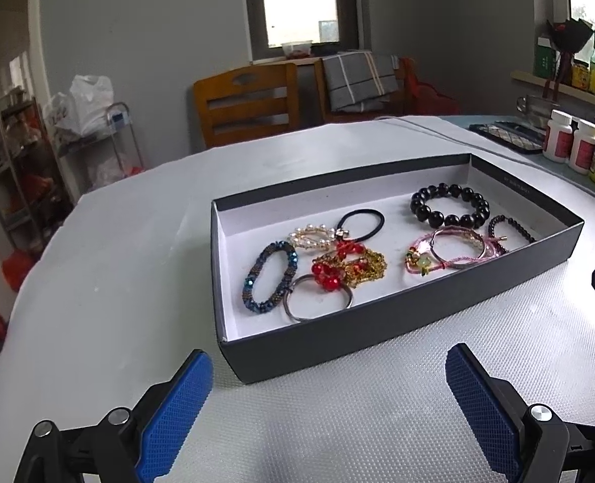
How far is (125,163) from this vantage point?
1039mm

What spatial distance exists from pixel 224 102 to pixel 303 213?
3.519ft

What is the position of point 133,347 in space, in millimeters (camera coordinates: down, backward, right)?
(75, -197, -124)

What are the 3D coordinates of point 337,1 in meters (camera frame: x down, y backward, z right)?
(-1.145, -1.128, 0.150)

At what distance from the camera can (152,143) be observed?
1173 mm

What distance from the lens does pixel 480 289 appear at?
6.85 inches

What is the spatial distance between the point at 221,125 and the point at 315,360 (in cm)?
122.5

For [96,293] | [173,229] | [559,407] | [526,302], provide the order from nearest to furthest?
1. [559,407]
2. [526,302]
3. [96,293]
4. [173,229]

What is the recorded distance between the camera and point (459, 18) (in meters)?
0.92

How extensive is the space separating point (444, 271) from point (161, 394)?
0.675ft

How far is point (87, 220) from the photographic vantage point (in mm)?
415

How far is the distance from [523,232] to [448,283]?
0.15m

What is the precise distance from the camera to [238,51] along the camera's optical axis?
1.11 metres

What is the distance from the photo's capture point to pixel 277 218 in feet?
0.98

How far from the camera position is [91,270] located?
0.960 ft

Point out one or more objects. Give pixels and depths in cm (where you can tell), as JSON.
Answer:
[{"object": "box", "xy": [380, 332], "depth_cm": 16.6}, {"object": "blue beaded bracelet", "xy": [270, 276]}, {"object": "white textured table", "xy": [330, 462], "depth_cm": 11.9}]

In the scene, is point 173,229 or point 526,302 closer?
point 526,302

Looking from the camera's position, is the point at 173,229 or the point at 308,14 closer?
the point at 173,229
